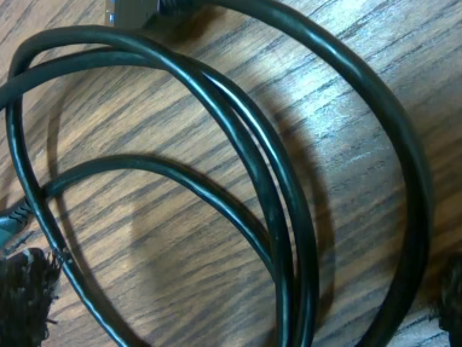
(1) Could you tell me the side and height adjustment to line the gripper up with the plug at pixel (149, 6)? Measure in centimetres.
Solution: left by 2.8 and up by 5.7
(2) find the forward offset of the plug at pixel (149, 6) from the fingertips along the approach axis
Measure in centimetres.
Solution: 3.7
